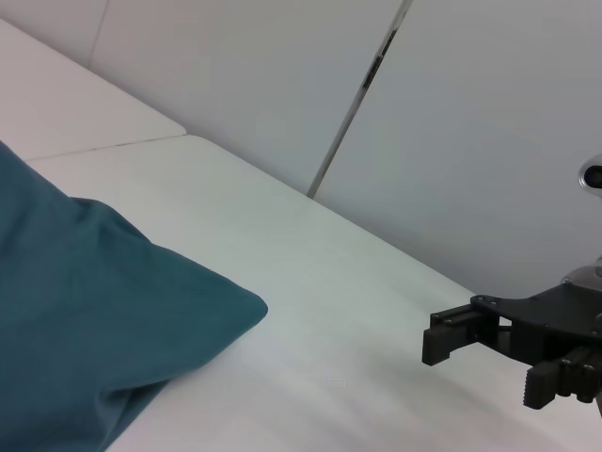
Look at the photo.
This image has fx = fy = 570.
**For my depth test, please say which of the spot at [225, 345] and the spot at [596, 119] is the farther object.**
spot at [596, 119]

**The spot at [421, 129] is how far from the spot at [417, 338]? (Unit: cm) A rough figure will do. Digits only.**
29

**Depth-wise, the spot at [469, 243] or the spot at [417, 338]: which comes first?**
spot at [417, 338]

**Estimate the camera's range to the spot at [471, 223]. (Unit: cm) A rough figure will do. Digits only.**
74

